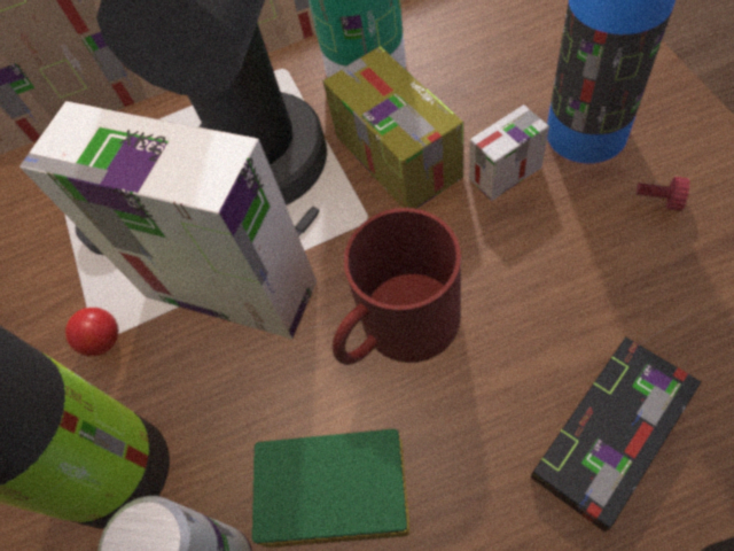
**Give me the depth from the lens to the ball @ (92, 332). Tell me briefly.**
About 53.2 cm from the camera.

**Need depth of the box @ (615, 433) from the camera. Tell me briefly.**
Roughly 45.6 cm from the viewpoint.

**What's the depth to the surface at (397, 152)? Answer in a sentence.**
The surface at (397, 152) sits about 53.1 cm away.

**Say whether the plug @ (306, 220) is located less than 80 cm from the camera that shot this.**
yes

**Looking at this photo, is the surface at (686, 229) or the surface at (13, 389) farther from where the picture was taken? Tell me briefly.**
The surface at (686, 229).

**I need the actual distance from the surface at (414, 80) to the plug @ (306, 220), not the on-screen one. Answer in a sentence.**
I'd say 16.0 cm.

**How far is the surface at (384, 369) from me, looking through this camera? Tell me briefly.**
52.4 cm or so.

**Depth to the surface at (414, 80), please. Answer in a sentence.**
It's roughly 56.7 cm from the lens.

